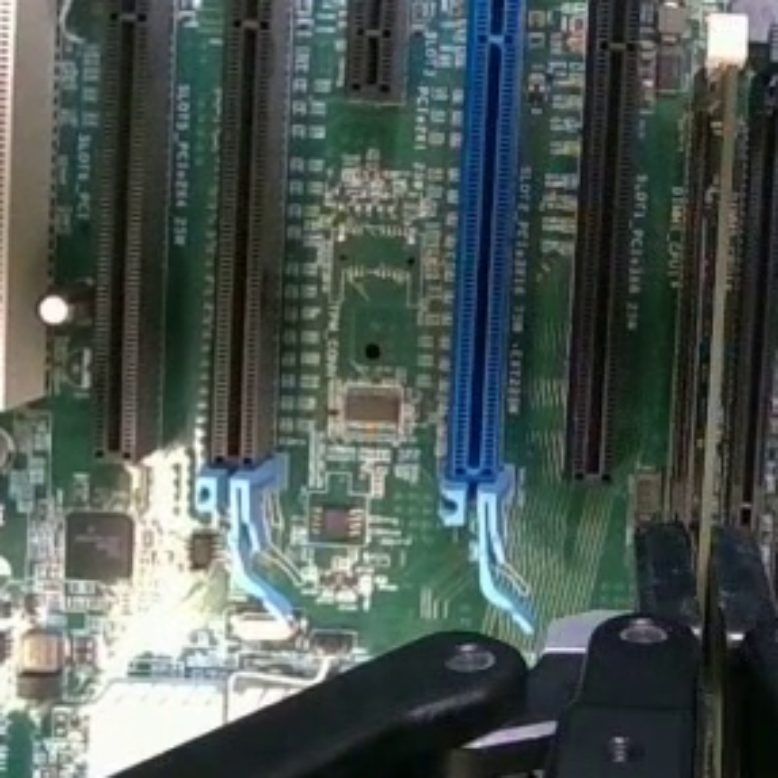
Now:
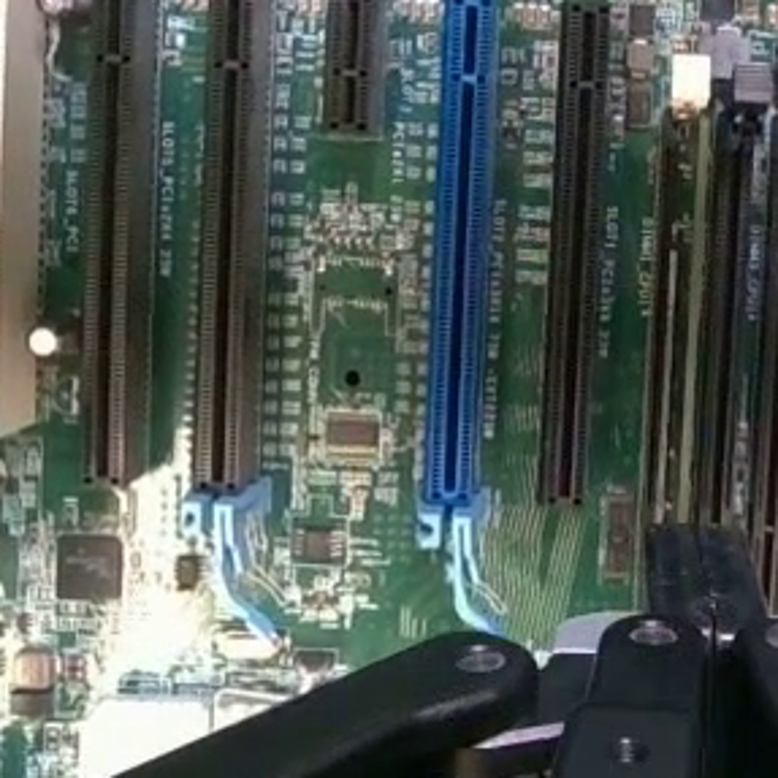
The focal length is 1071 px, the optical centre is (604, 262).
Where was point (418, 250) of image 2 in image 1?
[442, 219]
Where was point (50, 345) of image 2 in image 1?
[61, 314]
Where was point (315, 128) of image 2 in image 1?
[336, 92]
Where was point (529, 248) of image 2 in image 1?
[556, 216]
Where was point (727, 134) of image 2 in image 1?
[762, 98]
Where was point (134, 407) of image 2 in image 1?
[147, 380]
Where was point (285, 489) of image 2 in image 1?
[303, 466]
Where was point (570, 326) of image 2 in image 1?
[599, 298]
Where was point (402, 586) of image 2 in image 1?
[423, 566]
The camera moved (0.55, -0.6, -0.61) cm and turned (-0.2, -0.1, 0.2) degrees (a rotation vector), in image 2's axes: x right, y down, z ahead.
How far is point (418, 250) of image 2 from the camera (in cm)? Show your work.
Same point in image 1: (442, 219)
Lens distortion: small
Corrected for the turn = (442, 219) rotated by (0.2, 0.1, -0.2) degrees = (444, 216)
Parallax in y = 216 − 250 = -34 px
Pixels from centre = 216 − 262 = -46 px
Depth = (focal length × move down − pixels from centre × move ahead) ÷ parallax = (1071 × (-0.6) − (-46) × (-0.61)) ÷ (-34) = (-642.6 − 28.06) ÷ (-34) = -670.66 ÷ (-34) = 19.7 cm
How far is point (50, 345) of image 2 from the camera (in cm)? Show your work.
Same point in image 1: (61, 314)
Lens distortion: small
Corrected for the turn = (61, 314) rotated by (0.2, 0.1, -0.2) degrees = (64, 312)
Parallax in y = 312 − 345 = -33 px
Pixels from centre = 312 − 262 = 50 px
Depth = (focal length × move down − pixels from centre × move ahead) ÷ parallax = (1071 × (-0.6) − 50 × (-0.61)) ÷ (-33) = (-642.6 − (-30.5)) ÷ (-33) = -612.1 ÷ (-33) = 18.5 cm
